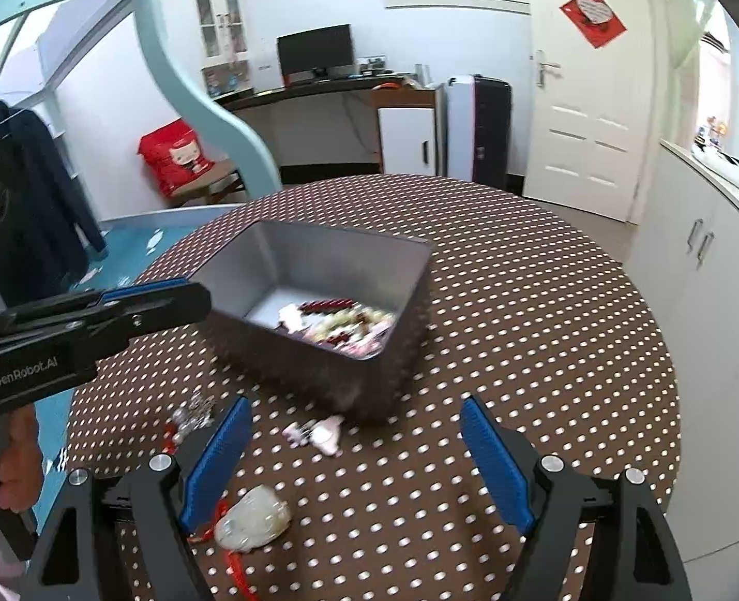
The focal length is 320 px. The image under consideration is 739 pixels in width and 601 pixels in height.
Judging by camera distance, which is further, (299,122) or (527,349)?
(299,122)

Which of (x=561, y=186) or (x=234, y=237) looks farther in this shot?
(x=561, y=186)

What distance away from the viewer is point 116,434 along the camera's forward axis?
17.3cm

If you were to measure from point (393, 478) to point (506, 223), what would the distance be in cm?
29.1

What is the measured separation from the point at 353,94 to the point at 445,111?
2.559 ft

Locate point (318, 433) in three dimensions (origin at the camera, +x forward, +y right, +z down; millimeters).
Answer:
(170, -29, 76)

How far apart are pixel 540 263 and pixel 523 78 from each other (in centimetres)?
192.9

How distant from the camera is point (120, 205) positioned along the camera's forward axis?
1.285 metres

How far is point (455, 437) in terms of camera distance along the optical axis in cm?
16.6

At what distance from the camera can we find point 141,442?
6.67 inches

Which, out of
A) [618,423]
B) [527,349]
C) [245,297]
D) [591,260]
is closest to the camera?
[618,423]

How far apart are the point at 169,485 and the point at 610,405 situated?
0.239m

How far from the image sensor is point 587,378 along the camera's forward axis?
0.591 ft

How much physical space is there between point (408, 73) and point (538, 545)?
7.133ft

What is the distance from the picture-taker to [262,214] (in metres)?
0.402

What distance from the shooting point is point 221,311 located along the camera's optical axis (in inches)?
6.33

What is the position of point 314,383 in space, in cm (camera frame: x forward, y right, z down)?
(16.7, -3.0, 4.5)

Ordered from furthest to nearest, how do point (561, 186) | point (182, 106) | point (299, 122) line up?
point (299, 122) → point (561, 186) → point (182, 106)

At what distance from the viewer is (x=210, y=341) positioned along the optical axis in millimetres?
202

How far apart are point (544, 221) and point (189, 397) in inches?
15.73

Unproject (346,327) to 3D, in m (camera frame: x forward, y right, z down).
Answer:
(0.231, -0.016, 0.019)

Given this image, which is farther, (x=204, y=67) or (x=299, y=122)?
(x=299, y=122)

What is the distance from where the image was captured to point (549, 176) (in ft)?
5.691
